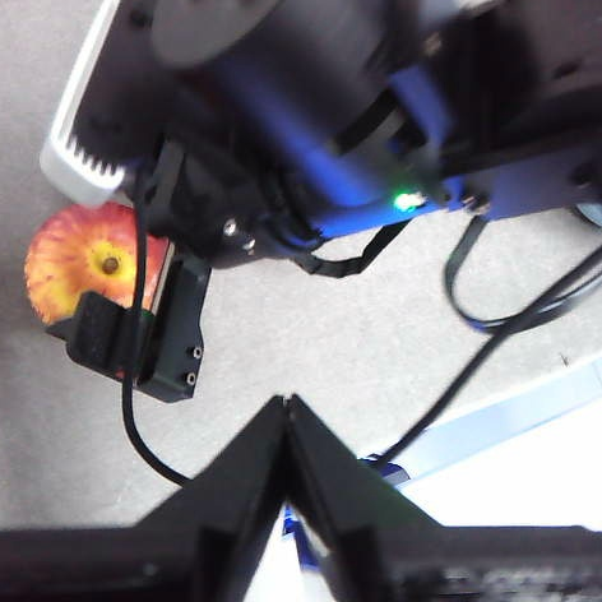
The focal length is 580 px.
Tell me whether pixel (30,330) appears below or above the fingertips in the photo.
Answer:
Pixel (30,330) appears above the fingertips in the photo.
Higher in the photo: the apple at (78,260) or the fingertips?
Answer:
In the photo, the apple at (78,260) appears higher than the fingertips.
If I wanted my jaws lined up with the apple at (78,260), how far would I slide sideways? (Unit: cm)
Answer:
About 10.3 cm left.
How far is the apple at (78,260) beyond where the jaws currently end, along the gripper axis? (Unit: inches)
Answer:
6.6 in.
